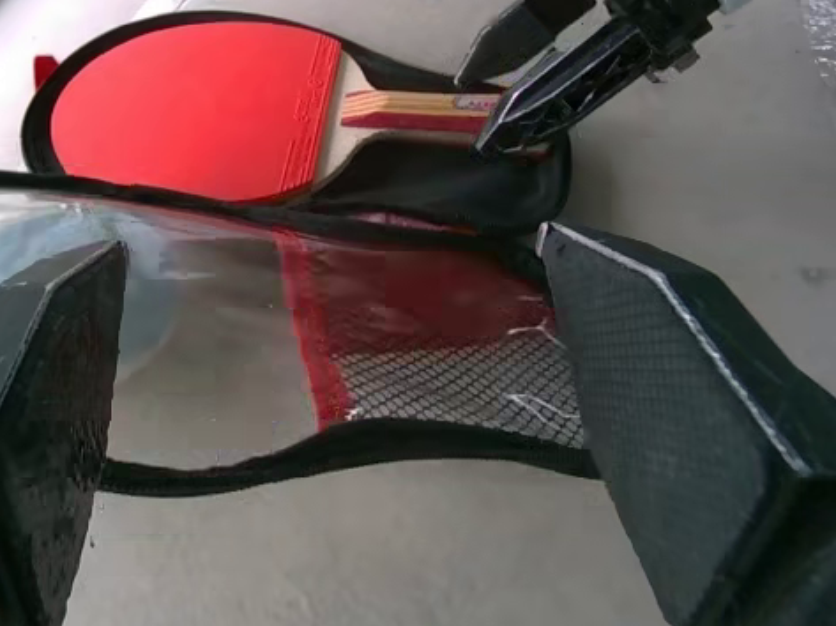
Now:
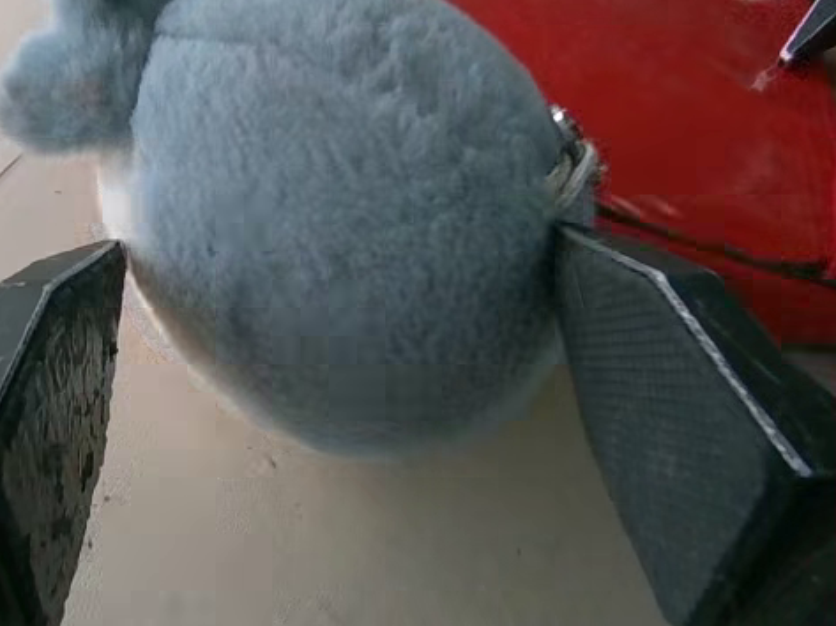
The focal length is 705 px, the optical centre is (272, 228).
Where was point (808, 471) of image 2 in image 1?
on the gripper
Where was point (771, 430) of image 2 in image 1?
on the gripper
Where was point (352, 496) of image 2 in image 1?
hidden
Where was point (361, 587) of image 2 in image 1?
hidden
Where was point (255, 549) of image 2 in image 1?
hidden
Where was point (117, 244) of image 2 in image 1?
on the gripper
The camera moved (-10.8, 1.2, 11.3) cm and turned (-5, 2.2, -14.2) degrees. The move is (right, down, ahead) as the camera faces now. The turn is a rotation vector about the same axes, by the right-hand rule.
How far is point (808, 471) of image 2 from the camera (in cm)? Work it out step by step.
In image 1: it moves with the camera, so can't triangulate
Depth by eye ≈ 5.5 cm
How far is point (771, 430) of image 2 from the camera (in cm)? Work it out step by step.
In image 1: it moves with the camera, so can't triangulate
Depth by eye ≈ 5.8 cm
